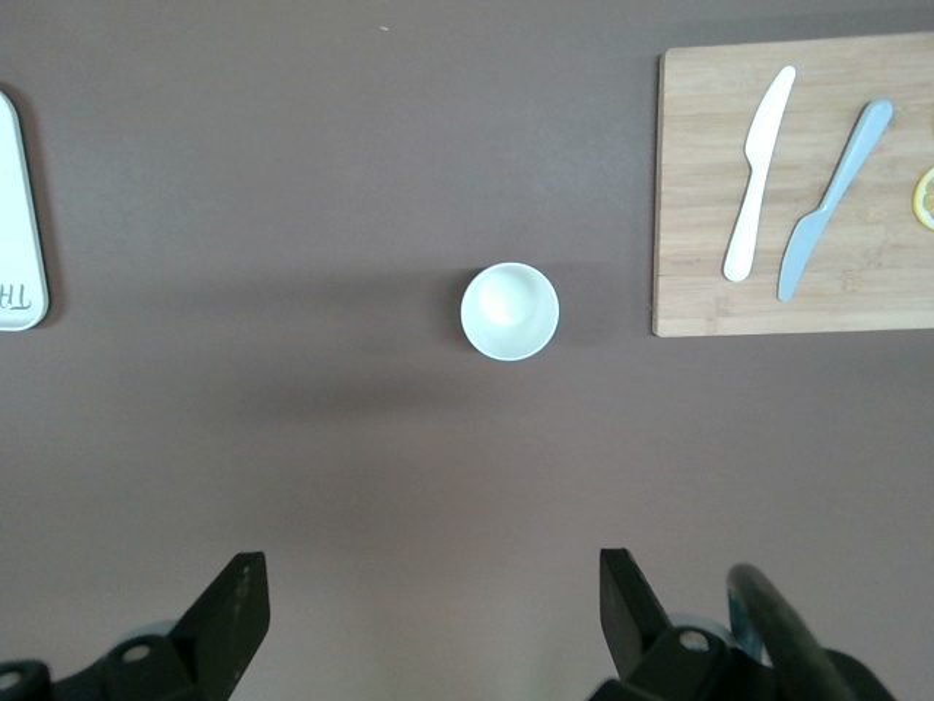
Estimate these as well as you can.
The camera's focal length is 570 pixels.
### if the hand moves 60 centimetres straight ahead, does it still fall short of the white cup
No

### How far up or down in the gripper frame must the TCP shift to be aligned with the white cup?
6.6 centimetres up.

### Relative to my fingertips, how far to the side is the white cup?
Roughly 5.1 centimetres right.

